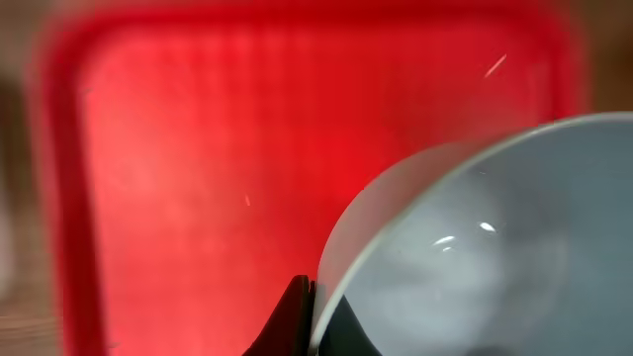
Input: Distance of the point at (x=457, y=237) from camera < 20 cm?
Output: Yes
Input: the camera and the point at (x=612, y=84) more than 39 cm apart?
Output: No
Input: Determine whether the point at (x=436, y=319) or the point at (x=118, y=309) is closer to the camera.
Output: The point at (x=436, y=319)
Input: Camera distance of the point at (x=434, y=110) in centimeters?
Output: 19.1 cm
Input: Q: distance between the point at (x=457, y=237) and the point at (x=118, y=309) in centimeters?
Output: 18.3 cm
